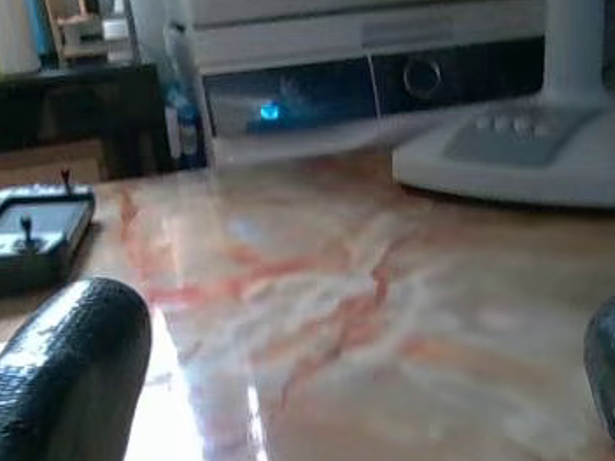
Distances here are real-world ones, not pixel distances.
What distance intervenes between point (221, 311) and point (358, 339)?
0.291ft

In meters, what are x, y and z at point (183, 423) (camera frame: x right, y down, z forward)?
(-0.056, 0.088, 0.318)

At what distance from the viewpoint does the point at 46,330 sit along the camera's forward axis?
8.3 cm

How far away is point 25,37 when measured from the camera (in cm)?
84.9

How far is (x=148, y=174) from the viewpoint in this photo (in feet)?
2.673

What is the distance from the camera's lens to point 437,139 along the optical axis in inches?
24.37

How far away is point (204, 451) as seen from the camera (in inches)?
11.67

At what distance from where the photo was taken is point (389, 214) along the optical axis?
0.552 meters

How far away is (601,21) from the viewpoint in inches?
26.07

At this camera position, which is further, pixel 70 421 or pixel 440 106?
pixel 440 106

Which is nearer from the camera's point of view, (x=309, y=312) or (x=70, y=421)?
(x=70, y=421)

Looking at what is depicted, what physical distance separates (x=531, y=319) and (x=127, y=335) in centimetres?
31.9

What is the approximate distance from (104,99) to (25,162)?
11.1cm

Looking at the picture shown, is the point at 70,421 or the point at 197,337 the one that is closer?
the point at 70,421

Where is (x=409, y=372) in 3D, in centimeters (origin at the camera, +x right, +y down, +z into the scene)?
(4.9, 6.9, 33.9)

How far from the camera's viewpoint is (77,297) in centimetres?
9.3

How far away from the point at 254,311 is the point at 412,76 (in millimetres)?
387

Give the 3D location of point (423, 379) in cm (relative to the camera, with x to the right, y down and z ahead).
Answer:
(5.5, 7.1, 33.3)

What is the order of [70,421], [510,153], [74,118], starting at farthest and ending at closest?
1. [74,118]
2. [510,153]
3. [70,421]

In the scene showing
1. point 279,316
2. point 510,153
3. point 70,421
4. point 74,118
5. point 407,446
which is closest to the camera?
point 70,421

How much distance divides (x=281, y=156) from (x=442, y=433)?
1.576 ft

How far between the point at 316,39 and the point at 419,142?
0.158 meters

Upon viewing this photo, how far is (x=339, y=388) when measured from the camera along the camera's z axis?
1.085ft
